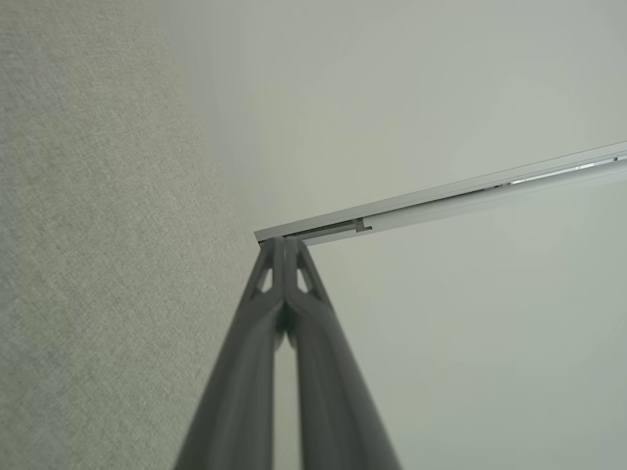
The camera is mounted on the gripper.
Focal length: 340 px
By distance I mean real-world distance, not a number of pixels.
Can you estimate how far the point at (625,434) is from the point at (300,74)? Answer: Around 49.2 in.
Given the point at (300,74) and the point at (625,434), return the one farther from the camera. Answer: The point at (625,434).
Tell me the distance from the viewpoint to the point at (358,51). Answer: Around 23.4 in.
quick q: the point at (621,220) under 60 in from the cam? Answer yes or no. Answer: Yes.
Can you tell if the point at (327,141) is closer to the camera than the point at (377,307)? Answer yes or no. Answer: Yes.
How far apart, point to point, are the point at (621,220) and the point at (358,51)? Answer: Around 24.7 in.
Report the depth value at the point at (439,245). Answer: Around 30.0 in.
